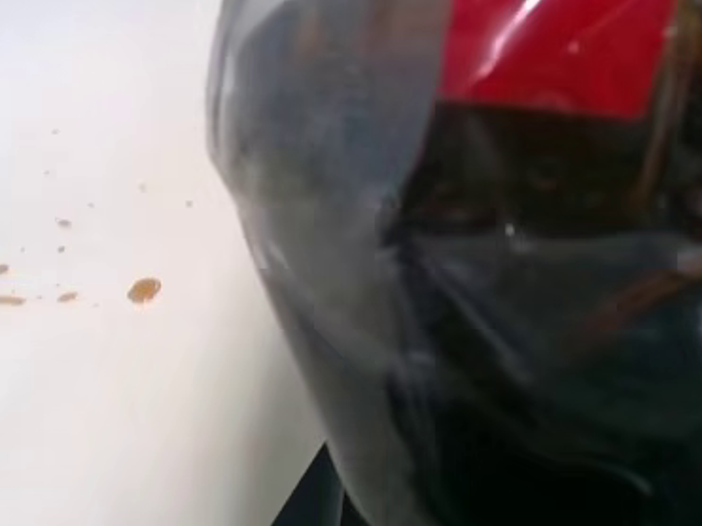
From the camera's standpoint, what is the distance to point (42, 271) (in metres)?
0.246

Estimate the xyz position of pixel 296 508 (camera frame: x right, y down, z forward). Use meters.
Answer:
(-0.005, 0.024, 0.072)

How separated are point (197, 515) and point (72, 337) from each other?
0.248ft

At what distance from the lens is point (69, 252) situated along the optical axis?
0.253 meters

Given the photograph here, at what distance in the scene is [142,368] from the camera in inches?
8.20

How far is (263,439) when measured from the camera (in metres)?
0.185

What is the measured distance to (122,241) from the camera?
255 mm

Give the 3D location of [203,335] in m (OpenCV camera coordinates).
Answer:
(-0.041, 0.021, 0.216)

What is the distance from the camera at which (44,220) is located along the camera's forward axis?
26.9 centimetres

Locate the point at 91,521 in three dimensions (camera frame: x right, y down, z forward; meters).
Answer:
(-0.058, 0.059, 0.172)

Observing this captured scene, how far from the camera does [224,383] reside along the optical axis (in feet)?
0.659

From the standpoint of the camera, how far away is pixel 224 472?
0.179 meters

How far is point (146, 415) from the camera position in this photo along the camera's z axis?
19.5 centimetres
